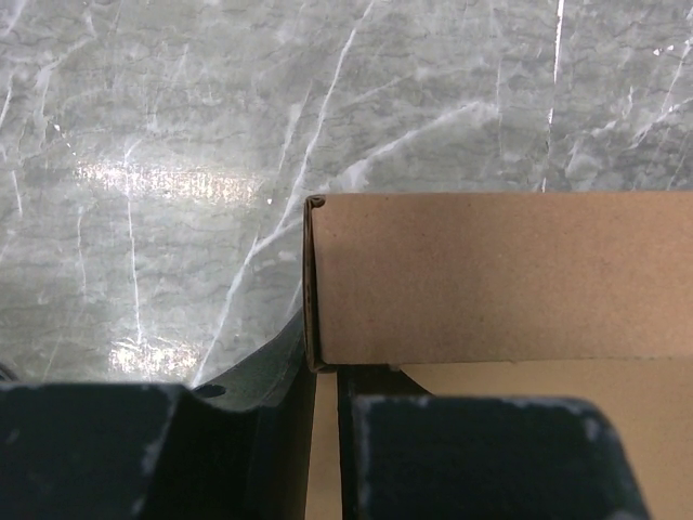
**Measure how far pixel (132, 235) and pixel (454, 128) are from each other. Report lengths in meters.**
0.176

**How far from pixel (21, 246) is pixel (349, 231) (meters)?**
0.183

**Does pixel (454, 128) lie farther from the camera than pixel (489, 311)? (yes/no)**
Yes

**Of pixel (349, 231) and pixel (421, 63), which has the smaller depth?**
pixel (349, 231)

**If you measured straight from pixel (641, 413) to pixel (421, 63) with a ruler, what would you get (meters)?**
0.212

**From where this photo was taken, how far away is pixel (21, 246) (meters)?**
0.193

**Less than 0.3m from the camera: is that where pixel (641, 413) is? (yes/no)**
Yes

